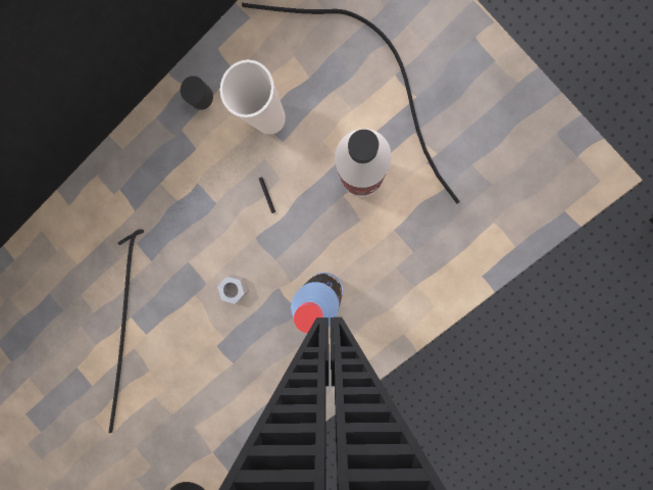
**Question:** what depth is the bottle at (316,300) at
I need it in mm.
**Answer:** 318

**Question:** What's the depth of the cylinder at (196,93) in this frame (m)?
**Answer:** 0.43

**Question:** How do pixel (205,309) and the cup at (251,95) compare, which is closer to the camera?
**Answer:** cup at (251,95)

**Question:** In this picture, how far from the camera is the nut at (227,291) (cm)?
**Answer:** 45

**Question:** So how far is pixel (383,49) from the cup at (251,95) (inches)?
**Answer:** 8

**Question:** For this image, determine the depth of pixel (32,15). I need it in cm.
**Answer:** 36

